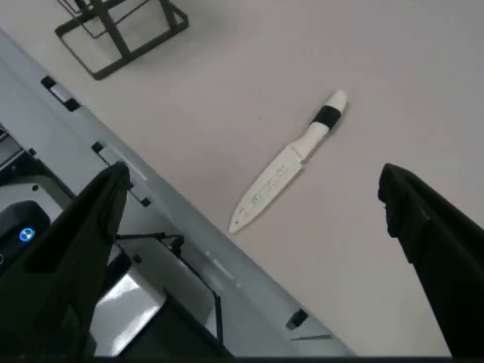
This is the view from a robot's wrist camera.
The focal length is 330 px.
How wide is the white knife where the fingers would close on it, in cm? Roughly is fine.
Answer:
3
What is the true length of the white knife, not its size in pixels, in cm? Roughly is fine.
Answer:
17
